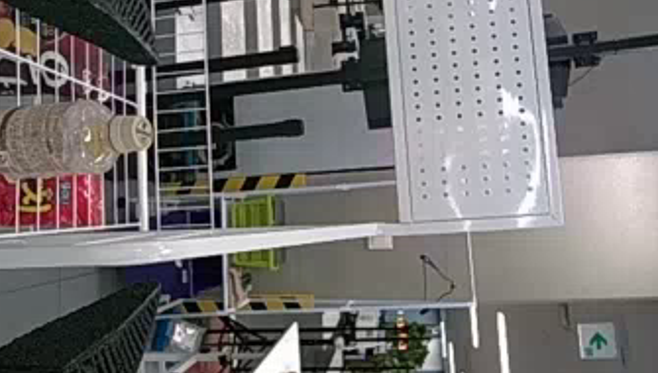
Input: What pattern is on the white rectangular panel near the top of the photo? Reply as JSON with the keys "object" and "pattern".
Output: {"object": "white rectangular panel", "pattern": "rows of small dark holes"}
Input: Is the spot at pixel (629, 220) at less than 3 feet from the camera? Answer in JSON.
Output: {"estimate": false}
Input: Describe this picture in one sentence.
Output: The sideways view shows a clear plastic bottle by a white wire rack, with dark gripper fingers at the left edge and a cluttered indoor workspace with a white perforated panel behind.
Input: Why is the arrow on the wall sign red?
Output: The arrow on the sign is green, not red.
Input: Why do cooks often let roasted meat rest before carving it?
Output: Resting helps the meat hold on to more of its juices when it is cut.
